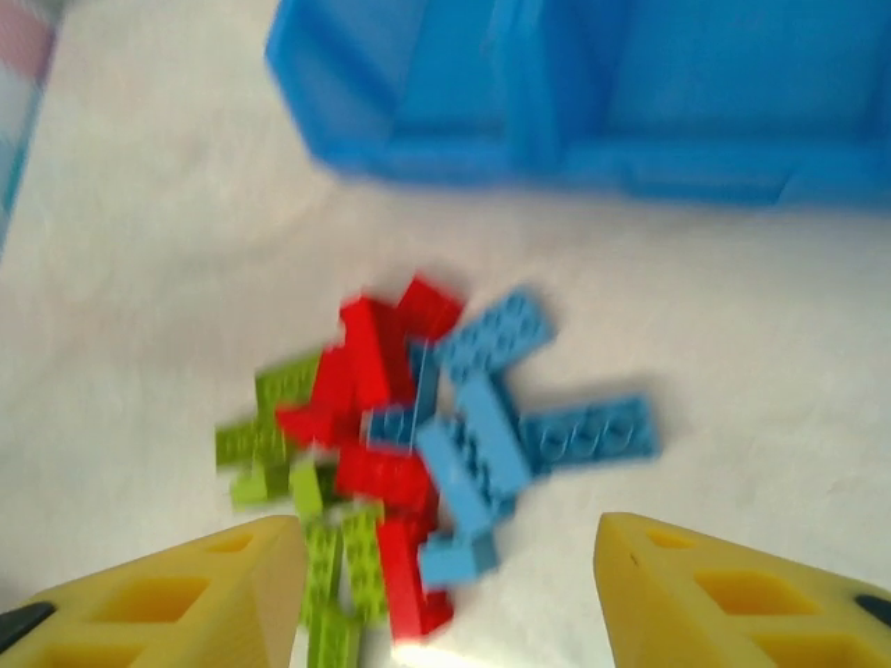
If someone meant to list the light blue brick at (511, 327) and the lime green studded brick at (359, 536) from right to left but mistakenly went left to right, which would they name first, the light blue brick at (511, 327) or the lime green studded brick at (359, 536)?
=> The lime green studded brick
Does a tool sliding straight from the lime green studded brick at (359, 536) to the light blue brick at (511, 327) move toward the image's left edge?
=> No
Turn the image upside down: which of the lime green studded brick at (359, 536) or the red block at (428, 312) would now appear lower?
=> The red block
